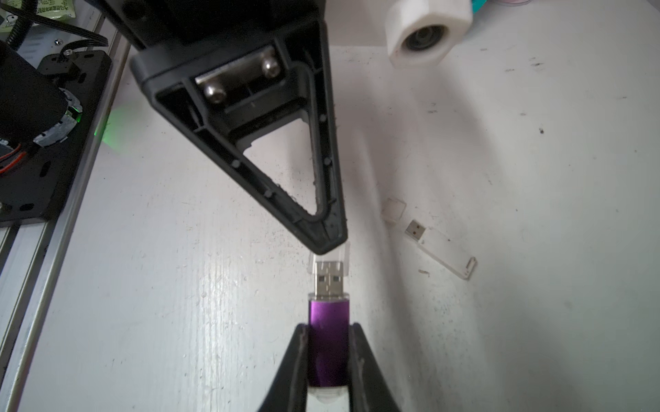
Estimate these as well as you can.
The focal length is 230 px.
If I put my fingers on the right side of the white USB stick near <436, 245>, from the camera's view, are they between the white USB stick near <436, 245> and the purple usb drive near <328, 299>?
no
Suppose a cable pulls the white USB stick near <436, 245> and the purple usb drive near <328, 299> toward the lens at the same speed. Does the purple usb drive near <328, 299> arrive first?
yes
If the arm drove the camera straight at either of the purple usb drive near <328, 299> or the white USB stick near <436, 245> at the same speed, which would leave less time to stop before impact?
the purple usb drive
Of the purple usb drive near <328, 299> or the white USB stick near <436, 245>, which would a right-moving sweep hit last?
the white USB stick
